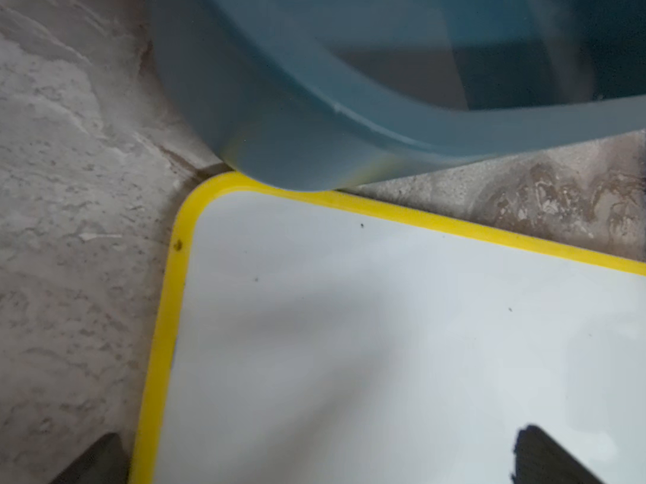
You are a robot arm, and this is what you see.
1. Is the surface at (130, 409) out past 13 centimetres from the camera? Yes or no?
no
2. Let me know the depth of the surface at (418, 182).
15.5 centimetres
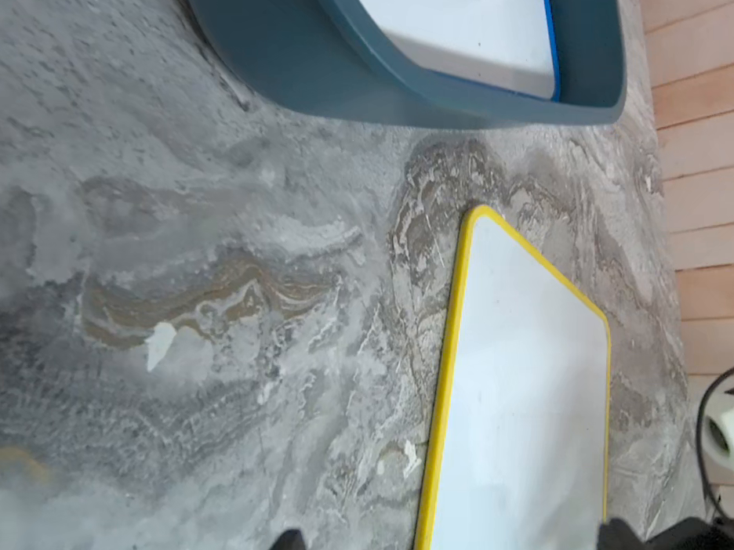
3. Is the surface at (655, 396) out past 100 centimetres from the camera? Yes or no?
no
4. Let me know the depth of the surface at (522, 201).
32.4 centimetres
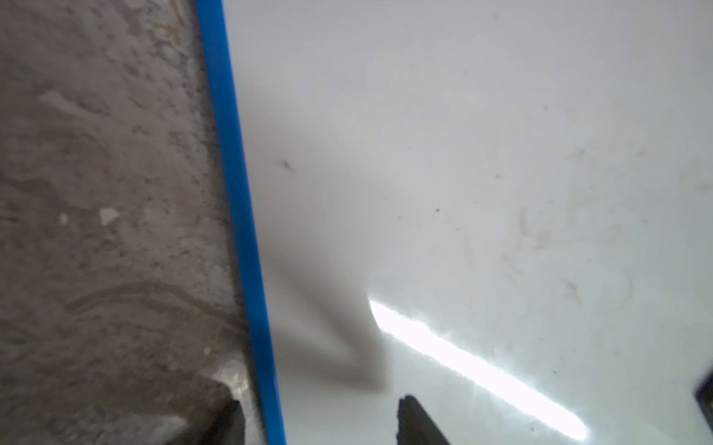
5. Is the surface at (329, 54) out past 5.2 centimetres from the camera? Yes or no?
yes
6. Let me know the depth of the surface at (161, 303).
7.2 centimetres
